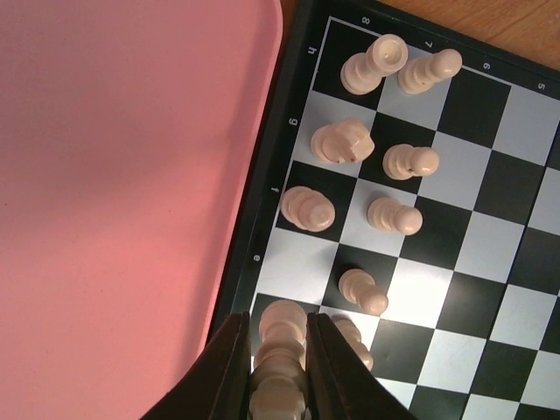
Q1. Estimate the camera's range to pixel (120, 94). I need it in meters. Number only.
A1. 0.152

Q2. Estimate the camera's range to pixel (59, 380). I need it in meters. Number only.
A2. 0.164

Q3. Estimate the camera's range to pixel (254, 86). I need it in meters. Number only.
A3. 0.155

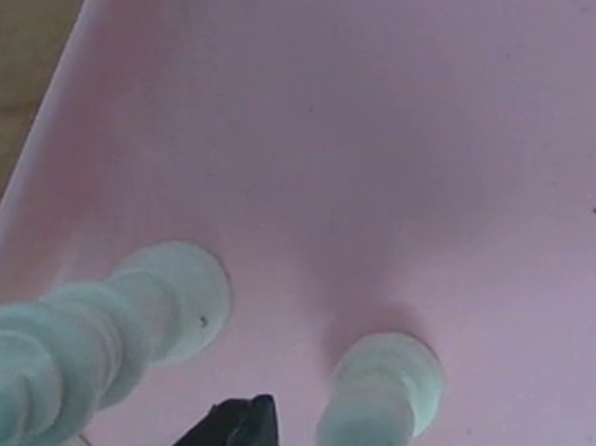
Q4. Estimate the camera's range to pixel (294, 211). I need it in meters. Number only.
A4. 0.137

Q5. Estimate the camera's range to pixel (227, 231). I need it in meters. Number only.
A5. 0.140

Q6. Estimate the camera's range to pixel (97, 193). I need it in meters. Number only.
A6. 0.143

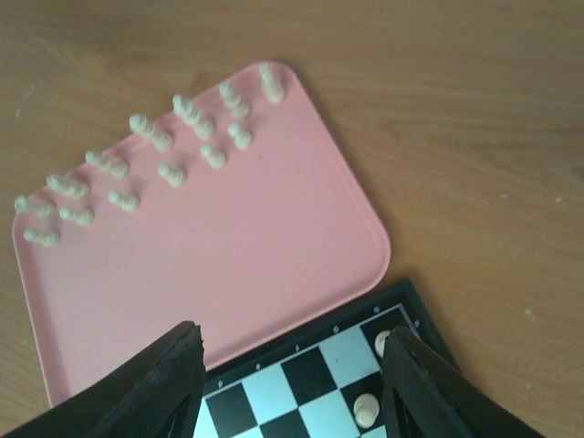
Q7. Estimate the camera's range to pixel (49, 393). I need it in meters. Number only.
A7. 0.298

Q8. Estimate the camera's range to pixel (459, 406). I need it in meters. Number only.
A8. 0.056

Q9. Estimate the camera's range to pixel (239, 393). I need it in meters. Number only.
A9. 0.258

